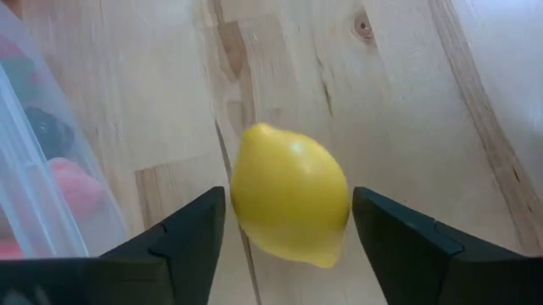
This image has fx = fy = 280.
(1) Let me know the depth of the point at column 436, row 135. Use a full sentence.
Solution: Along the camera's viewing axis, the point at column 436, row 135 is 13.1 centimetres out.
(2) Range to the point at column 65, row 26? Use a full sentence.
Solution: Measured from the camera, the point at column 65, row 26 is 14.2 centimetres away.
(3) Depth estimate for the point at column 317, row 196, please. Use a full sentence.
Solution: The point at column 317, row 196 sits 9.5 centimetres from the camera.
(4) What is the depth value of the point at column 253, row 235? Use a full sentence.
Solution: As far as I can tell, the point at column 253, row 235 is 10.5 centimetres from the camera.
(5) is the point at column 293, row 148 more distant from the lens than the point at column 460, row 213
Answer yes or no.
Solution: No.
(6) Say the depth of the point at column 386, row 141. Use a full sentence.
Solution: The point at column 386, row 141 sits 13.1 centimetres from the camera.
